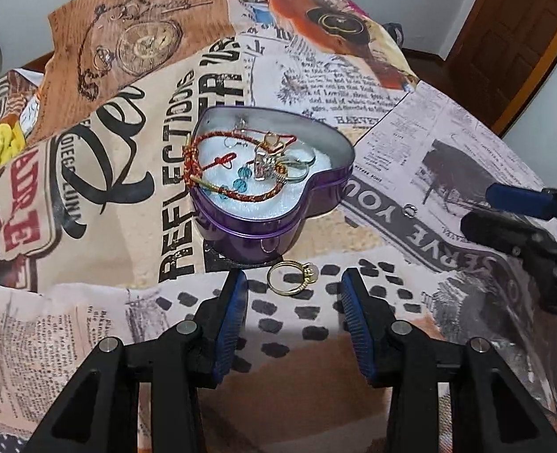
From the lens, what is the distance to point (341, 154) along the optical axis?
161 millimetres

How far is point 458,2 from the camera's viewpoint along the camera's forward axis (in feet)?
3.646

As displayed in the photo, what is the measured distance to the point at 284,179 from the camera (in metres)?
0.143

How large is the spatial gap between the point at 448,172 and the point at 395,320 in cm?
17.4

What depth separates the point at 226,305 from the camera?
0.096 metres

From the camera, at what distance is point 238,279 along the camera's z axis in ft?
0.371

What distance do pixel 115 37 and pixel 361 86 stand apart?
436 mm

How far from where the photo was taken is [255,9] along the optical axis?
0.442 meters

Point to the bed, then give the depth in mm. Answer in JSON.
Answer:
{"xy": [74, 321], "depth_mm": 107}

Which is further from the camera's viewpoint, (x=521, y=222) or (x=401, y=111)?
(x=401, y=111)

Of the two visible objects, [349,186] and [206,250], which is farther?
[349,186]

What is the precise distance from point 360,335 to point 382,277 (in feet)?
0.200

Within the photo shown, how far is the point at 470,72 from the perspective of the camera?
4.451ft

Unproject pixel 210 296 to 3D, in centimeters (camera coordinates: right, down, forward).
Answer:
(-3.3, 3.4, 12.5)

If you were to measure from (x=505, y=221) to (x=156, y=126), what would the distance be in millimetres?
250

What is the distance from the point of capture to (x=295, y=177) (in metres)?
0.144

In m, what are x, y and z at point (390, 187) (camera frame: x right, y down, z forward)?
(0.080, -0.027, 0.181)

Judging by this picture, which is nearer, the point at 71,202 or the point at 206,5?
the point at 71,202
